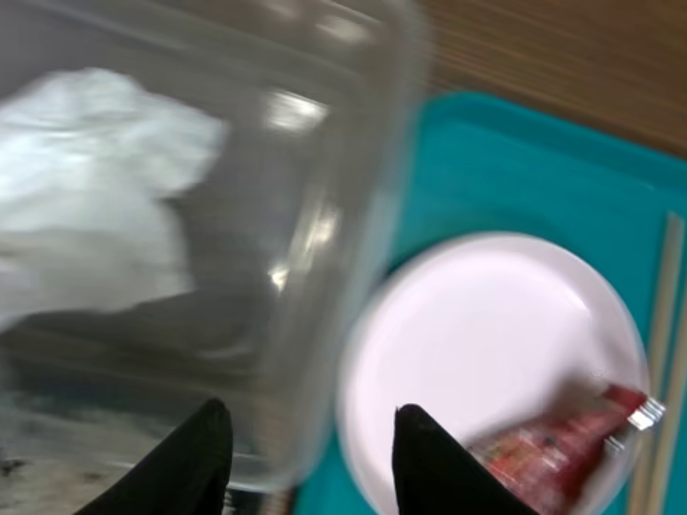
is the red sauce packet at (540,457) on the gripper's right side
yes

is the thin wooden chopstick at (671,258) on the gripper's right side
yes

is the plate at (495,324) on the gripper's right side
yes

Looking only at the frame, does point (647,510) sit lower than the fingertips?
Yes.

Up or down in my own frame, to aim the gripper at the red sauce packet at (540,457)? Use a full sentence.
In the gripper's own frame, pointing straight at the red sauce packet at (540,457) requires the gripper to move down.

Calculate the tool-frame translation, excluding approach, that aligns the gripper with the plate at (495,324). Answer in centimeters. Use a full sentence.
To line the gripper up with the plate at (495,324) in its own frame, it should move 11.0 cm to the right and 8.7 cm down.

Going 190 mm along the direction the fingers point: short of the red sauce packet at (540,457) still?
no

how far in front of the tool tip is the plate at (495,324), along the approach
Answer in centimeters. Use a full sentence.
The gripper's remaining advance to be level with the plate at (495,324) is 16.5 cm.

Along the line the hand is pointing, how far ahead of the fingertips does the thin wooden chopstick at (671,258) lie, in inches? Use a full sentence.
Measured along the approach axis, the fingertips are short of the thin wooden chopstick at (671,258) by 8.1 in.

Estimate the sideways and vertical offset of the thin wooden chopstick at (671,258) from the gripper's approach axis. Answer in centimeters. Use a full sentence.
Aligning the claw with the thin wooden chopstick at (671,258) in the tool frame takes 23.9 cm to the right and 6.2 cm down.

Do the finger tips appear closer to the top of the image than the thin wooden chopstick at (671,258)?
No.

